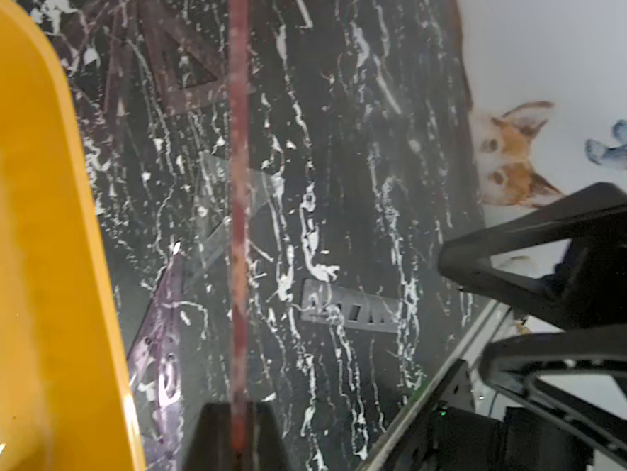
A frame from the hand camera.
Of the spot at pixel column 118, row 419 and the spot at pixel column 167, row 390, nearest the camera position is the spot at pixel column 118, row 419.
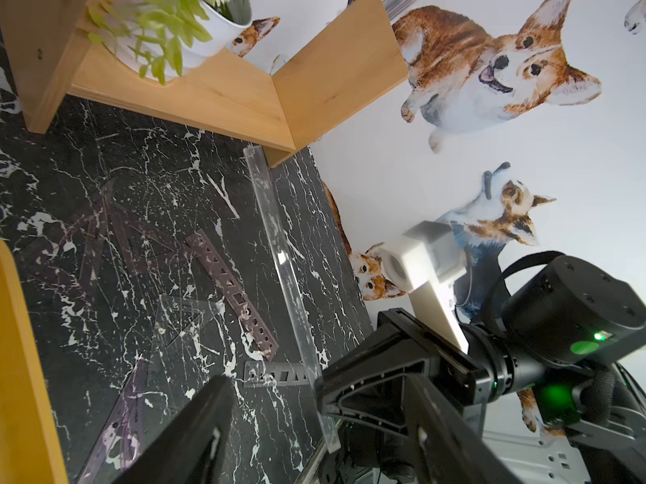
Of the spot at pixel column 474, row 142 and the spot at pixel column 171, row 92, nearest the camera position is the spot at pixel column 171, row 92.
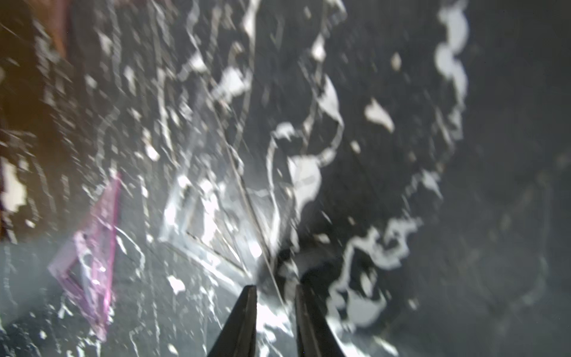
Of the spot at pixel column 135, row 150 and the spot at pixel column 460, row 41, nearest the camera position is the spot at pixel column 460, row 41.
